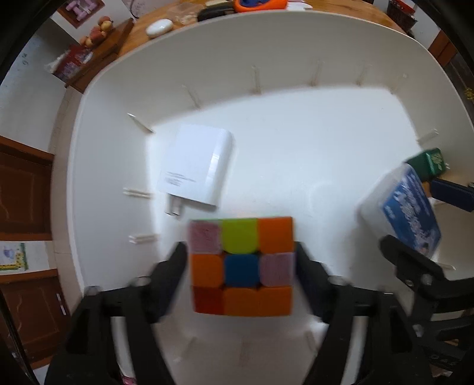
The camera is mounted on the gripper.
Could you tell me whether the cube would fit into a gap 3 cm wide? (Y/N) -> Y.
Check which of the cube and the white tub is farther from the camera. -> The white tub.
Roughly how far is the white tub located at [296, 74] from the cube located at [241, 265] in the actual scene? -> Approximately 15.5 cm.
